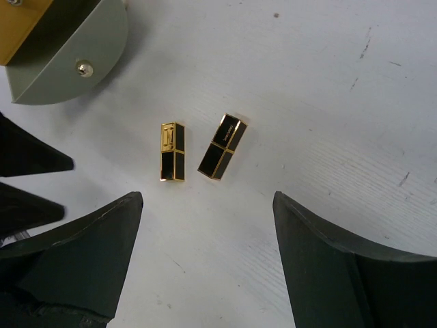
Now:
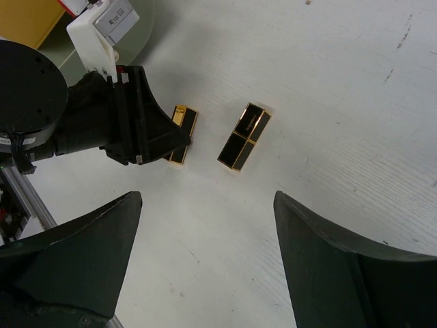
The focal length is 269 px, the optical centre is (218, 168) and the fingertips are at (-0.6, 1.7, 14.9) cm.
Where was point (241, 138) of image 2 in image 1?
[219, 149]
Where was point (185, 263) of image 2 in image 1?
[171, 274]
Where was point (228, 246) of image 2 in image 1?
[212, 254]
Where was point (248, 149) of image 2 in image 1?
[227, 159]
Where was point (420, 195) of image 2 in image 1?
[388, 195]
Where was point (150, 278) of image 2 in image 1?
[137, 292]
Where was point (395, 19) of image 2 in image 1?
[356, 31]
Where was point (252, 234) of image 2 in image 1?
[236, 241]
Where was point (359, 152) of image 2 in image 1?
[331, 156]
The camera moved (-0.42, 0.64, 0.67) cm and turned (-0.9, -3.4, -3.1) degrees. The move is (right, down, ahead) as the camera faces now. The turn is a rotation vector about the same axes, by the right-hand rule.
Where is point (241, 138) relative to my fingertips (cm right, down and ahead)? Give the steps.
In image 1: (219, 149)
Lens distortion: small
Without the rotation = (219, 149) rotated by (0.9, 3.4, 3.1) degrees = (236, 145)
Disparity in y = 145 - 138 = 7 px, too small to triangulate
Depth by eye: about 29.5 cm
Right of the camera = (x - centre x) * depth / focal length = (241 - 218) * 29.5 / 269 = 2.5 cm
Down from the camera = (y - centre y) * depth / focal length = (138 - 168) * 29.5 / 269 = -3.3 cm
From the fingertips = (right, down, depth) - fingertips = (2.5, -3.3, 29.5) - (-0.6, 1.7, 14.9) = (3.1, -5.0, 14.6) cm
Would the fingertips close on that exact spot? no
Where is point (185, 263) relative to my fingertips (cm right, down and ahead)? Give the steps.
In image 1: (171, 274)
Lens distortion: small
Without the rotation = (171, 274) rotated by (0.9, 3.4, 3.1) degrees = (182, 266)
Disparity in x = 182 - 185 = -3 px, too small to triangulate
Depth by eye: about 33.5 cm
Right of the camera: about -4.2 cm
Down from the camera: about 12.0 cm
From the fingertips = (right, down, depth) - fingertips = (-4.2, 12.0, 33.5) - (-0.6, 1.7, 14.9) = (-3.6, 10.3, 18.6) cm
Would the fingertips close on that exact spot? no
